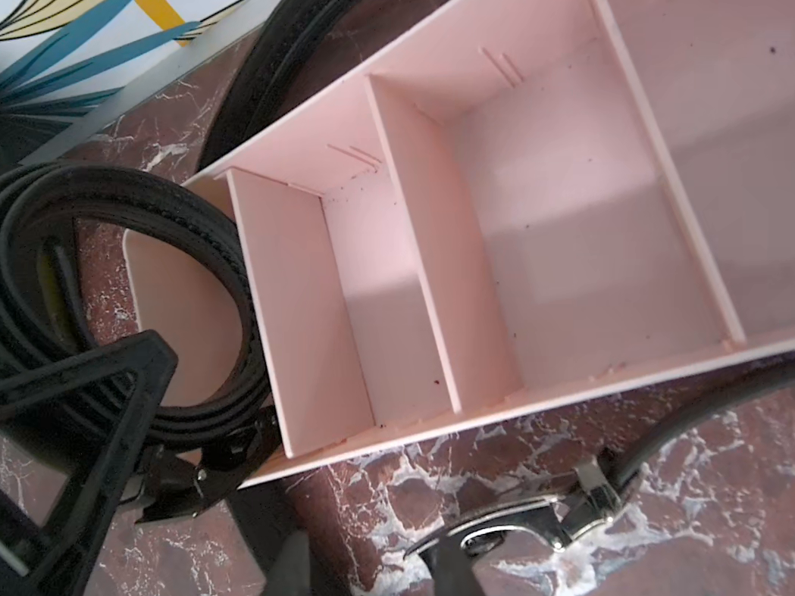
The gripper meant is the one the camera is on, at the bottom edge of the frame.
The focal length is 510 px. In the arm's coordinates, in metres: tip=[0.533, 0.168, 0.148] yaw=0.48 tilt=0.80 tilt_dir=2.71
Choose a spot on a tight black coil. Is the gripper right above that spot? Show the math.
Tight black coil: pixel (23, 231)
Spot straight below the gripper: (543, 448)
Gap right in the image: about -0.135 m
Gap up in the image: about 0.072 m
Image right, in the arm's axes = (cos(yaw), sin(yaw)) = (cos(0.48), sin(0.48)) = (0.887, 0.462)
Image up, in the arm's axes = (-sin(yaw), cos(yaw)) = (-0.462, 0.887)
Move = gap right * image right + gap up * image up = -0.135 * (0.887, 0.462) + 0.072 * (-0.462, 0.887) = (-0.153, 0.001) m
New position = tip + move = (0.533, 0.168) + (-0.153, 0.001) = (0.380, 0.169) m
Distance to move = sqrt((-0.153)^2 + 0.001^2) = 0.153 m
Lined up (within 0.02 m)? 0.153 >= 0.02, so no
